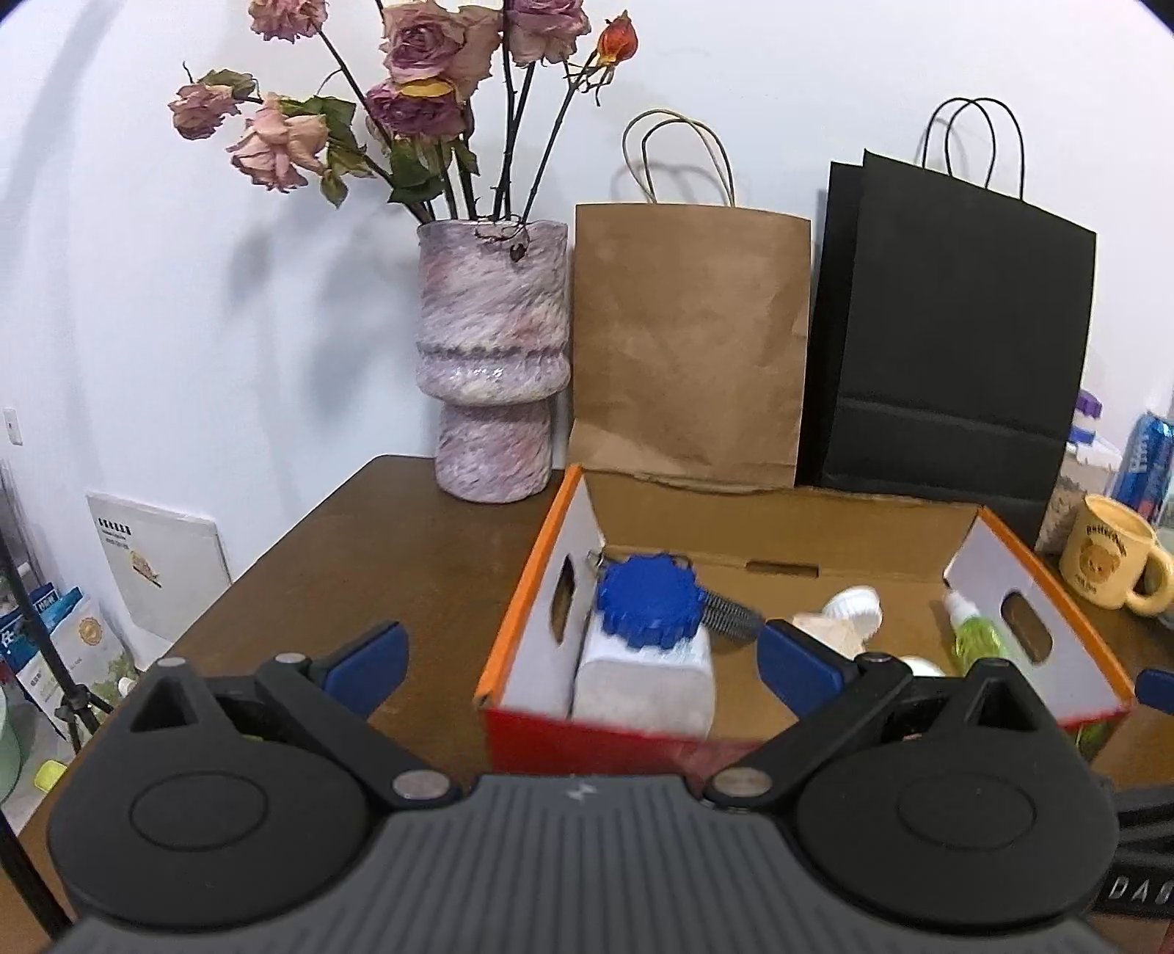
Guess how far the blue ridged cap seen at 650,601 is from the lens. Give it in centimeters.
25.7

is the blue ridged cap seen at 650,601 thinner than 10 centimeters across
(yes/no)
Yes.

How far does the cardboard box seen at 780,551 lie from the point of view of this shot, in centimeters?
39.6

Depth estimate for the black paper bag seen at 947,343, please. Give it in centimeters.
36.0

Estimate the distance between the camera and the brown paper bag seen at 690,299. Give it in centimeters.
43.2

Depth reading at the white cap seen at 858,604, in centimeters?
30.0

